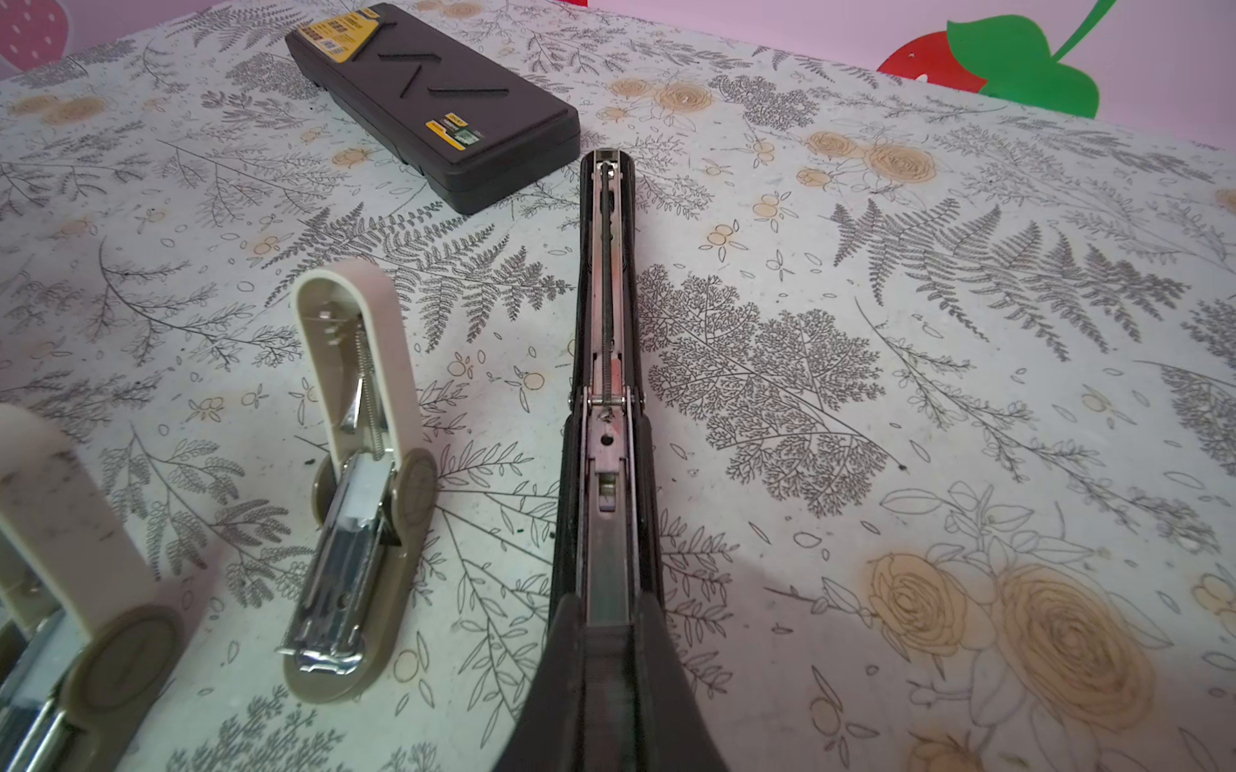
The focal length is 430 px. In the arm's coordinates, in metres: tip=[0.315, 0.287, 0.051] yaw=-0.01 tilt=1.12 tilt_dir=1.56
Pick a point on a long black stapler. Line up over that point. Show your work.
Long black stapler: at (606, 267)
Where the gripper would land: (605, 621)
Offset right in the picture ≈ 0.001 m
Offset up in the picture ≈ 0.120 m
Picture right, in the arm's axes = (cos(yaw), sin(yaw)) = (cos(-0.01), sin(-0.01)) = (1.000, -0.010)
Picture up, in the arm's axes = (-sin(yaw), cos(yaw)) = (0.010, 1.000)
Move = offset right · picture right + offset up · picture up = 0.001 · (1.000, -0.010) + 0.120 · (0.010, 1.000) = (0.002, 0.120) m
Target = tip + move = (0.315, 0.287) + (0.002, 0.120) = (0.317, 0.407) m
Distance to move = √(0.002² + 0.120²) = 0.120 m
Lined up already (within 0.02 m)? 0.120 ≥ 0.02, so no
